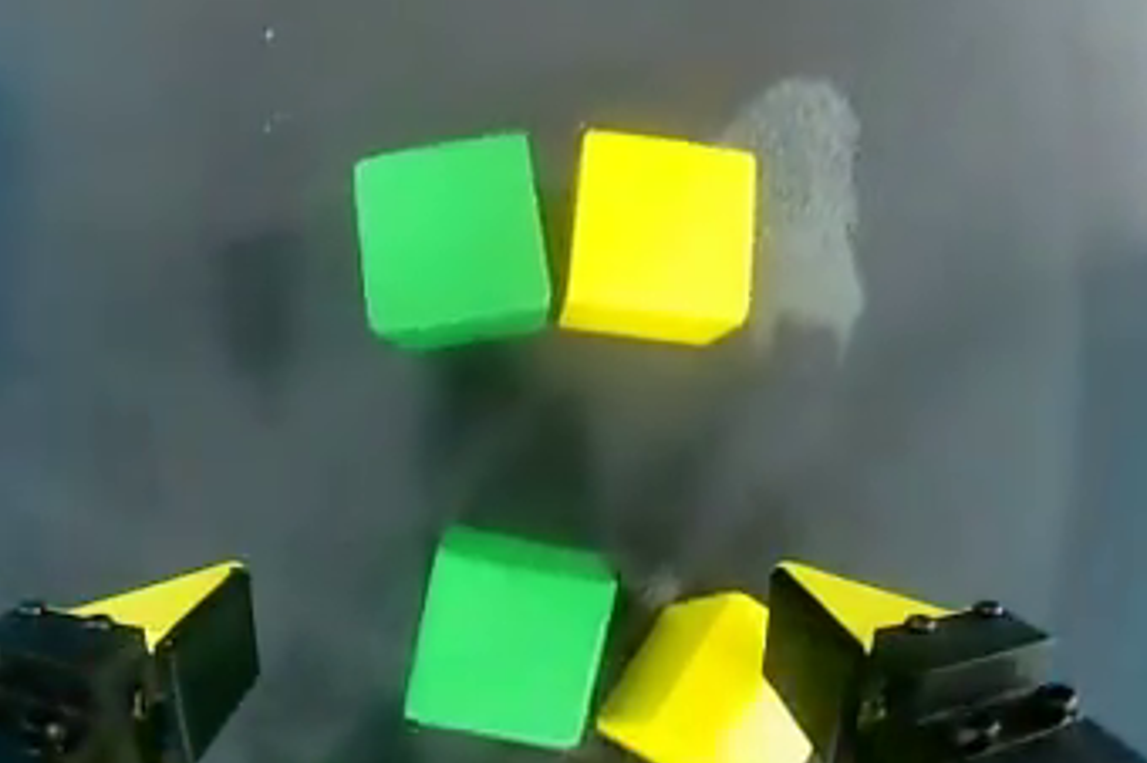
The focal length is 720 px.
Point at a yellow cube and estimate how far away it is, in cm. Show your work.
Pixel: (666, 207)
Edge pixels: (574, 228), (748, 250)
Apparent span = √((748 − 574)² + (250 − 228)²) = 175 px
True span ≈ 2.8 cm
Distance from the camera = focal length × true span / apparent span = 720 × 2.8 / 175 = 11.5 cm
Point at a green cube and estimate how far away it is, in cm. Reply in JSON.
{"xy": [517, 612], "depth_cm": 9.9}
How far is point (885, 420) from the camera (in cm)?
13.3
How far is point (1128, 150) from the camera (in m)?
0.142
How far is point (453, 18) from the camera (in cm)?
14.7
